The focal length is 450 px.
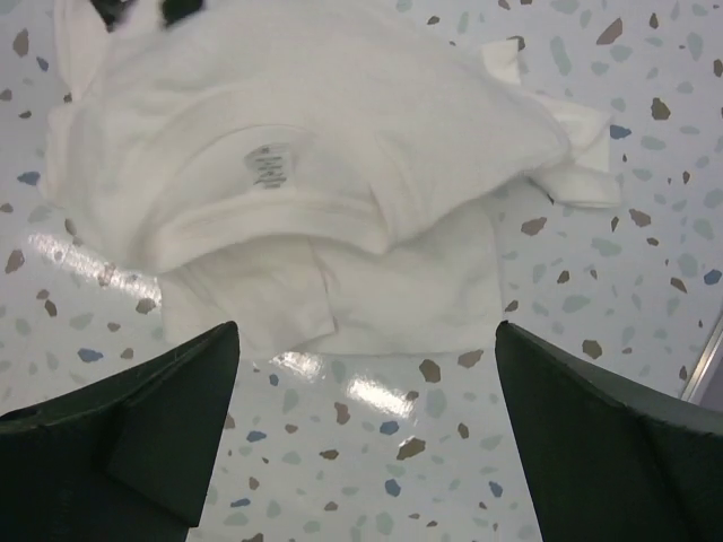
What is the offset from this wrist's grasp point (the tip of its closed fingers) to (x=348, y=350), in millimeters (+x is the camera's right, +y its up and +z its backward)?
(-16, -41, -212)

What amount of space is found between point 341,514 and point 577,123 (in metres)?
0.375

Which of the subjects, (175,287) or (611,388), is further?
(175,287)

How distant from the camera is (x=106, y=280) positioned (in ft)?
1.154

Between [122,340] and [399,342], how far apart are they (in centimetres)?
22.3

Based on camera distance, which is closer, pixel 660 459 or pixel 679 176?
pixel 660 459

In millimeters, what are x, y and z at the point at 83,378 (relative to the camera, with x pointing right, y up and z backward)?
(-232, -81, -355)

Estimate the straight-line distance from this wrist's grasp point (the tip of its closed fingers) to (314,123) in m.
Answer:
0.162

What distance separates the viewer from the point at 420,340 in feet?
1.189

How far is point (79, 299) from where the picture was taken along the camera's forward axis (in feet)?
1.154

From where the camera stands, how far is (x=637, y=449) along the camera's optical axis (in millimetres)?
71

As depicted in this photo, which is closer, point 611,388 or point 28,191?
point 611,388

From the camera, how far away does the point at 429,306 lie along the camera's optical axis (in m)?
0.361

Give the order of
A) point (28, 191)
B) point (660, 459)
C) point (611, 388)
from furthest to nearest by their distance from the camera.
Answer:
point (28, 191)
point (611, 388)
point (660, 459)

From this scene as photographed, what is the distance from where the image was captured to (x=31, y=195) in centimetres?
34.6

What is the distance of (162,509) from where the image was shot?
0.095 m

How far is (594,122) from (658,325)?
17.7cm

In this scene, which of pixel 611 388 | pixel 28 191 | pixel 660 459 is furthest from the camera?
pixel 28 191

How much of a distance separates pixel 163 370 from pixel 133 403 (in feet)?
0.052

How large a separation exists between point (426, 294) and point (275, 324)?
4.90 inches

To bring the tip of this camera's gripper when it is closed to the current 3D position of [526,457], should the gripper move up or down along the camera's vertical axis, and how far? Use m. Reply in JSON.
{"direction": "down", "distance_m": 0.032}

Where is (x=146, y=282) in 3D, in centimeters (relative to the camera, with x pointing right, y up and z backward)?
(-17.9, -0.4, -35.3)

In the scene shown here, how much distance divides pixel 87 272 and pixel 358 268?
0.709 ft

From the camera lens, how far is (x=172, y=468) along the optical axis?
0.326 feet

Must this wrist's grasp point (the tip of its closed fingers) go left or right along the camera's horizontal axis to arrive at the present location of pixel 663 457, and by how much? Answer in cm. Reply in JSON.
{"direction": "right", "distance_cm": 4.5}

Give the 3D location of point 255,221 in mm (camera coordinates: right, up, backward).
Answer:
(-68, 33, -264)

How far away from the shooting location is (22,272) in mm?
349
